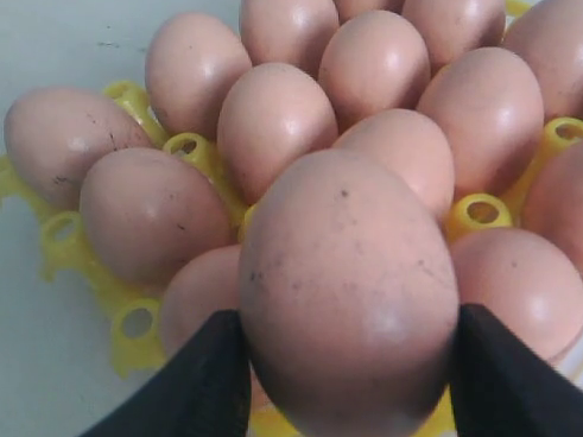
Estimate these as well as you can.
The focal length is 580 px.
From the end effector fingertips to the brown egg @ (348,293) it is 1.2 inches.
